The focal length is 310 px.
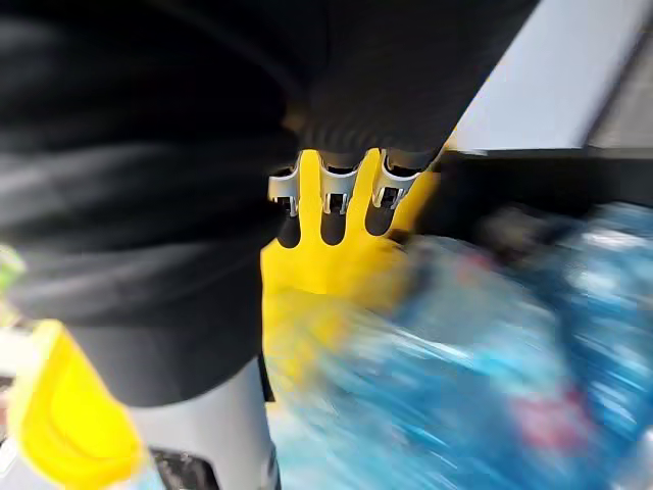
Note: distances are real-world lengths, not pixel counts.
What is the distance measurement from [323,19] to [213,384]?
7.0 cm

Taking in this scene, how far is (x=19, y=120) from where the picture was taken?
0.036 metres

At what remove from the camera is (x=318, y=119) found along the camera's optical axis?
0.067 m

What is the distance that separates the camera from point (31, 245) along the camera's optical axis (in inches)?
1.77

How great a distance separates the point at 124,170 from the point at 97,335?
0.100 ft

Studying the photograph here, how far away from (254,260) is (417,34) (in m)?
0.049

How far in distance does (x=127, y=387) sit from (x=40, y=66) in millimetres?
54

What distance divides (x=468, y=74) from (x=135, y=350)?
0.083m

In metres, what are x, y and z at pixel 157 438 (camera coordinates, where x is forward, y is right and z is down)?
(0.065, -0.034, 0.039)

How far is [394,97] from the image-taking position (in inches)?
2.54

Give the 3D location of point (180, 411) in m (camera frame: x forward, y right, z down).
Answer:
(0.064, -0.029, 0.032)

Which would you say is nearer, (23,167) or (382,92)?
(23,167)

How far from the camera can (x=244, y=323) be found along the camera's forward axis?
0.220 feet

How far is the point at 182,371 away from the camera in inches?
2.42

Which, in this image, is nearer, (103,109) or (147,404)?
(103,109)

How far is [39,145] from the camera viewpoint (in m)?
0.038

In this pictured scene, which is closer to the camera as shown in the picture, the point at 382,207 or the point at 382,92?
the point at 382,92

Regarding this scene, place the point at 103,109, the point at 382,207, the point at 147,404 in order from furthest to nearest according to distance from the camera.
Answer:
the point at 382,207 → the point at 147,404 → the point at 103,109

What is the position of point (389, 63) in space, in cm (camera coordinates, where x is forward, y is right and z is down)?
(5.7, 1.3, -3.6)

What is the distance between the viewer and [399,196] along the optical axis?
150mm

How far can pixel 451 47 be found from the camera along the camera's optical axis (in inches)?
2.10

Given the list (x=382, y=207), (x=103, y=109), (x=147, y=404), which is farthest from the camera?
(x=382, y=207)
